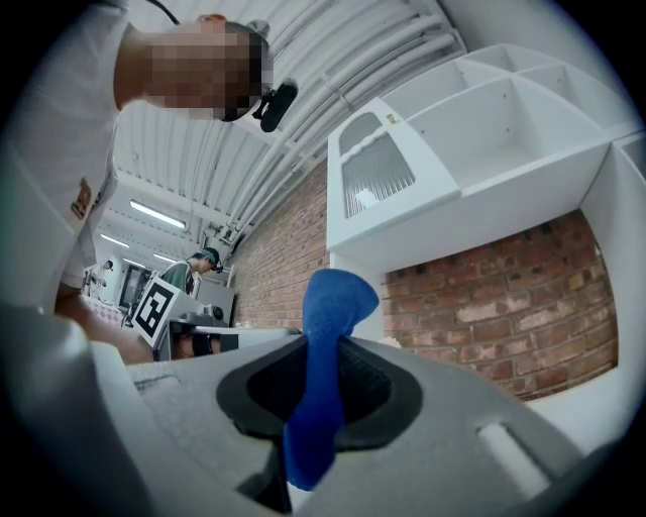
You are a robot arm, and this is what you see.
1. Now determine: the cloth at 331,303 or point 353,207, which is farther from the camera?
point 353,207
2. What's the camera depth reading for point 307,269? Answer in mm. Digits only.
966
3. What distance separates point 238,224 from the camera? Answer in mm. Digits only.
2201
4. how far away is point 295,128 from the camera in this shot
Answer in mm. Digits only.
1044
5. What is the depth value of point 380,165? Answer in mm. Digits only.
332
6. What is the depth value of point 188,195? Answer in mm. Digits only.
2031
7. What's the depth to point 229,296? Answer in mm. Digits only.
1876
